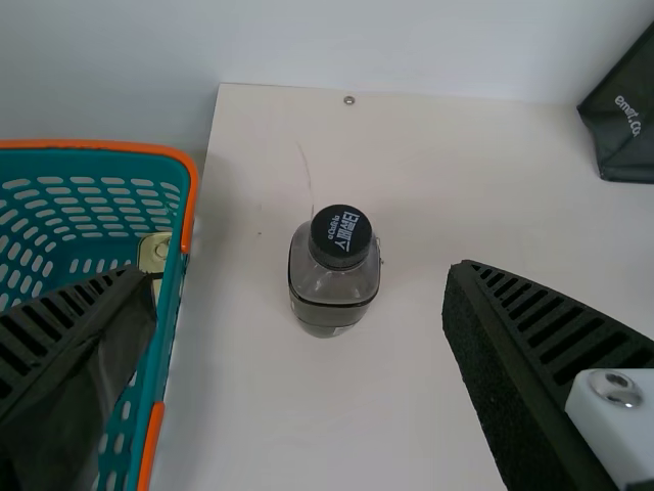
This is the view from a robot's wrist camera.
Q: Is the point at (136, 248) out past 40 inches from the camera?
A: no
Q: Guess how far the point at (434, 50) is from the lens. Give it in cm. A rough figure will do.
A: around 47 centimeters
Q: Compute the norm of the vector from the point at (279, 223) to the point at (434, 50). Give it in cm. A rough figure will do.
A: around 28 centimeters
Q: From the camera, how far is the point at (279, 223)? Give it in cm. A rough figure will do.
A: around 43 centimeters
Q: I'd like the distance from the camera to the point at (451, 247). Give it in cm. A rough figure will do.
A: around 44 centimeters
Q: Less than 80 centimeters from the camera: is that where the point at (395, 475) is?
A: yes
